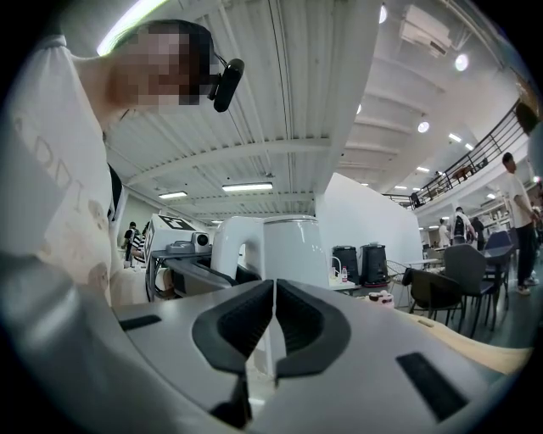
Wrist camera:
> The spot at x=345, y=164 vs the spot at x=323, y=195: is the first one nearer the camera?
No.
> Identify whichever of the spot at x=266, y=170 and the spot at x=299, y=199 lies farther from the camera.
The spot at x=299, y=199.
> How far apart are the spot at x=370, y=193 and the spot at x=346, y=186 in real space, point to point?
About 0.77 m.
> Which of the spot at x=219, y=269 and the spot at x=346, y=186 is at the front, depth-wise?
The spot at x=219, y=269.
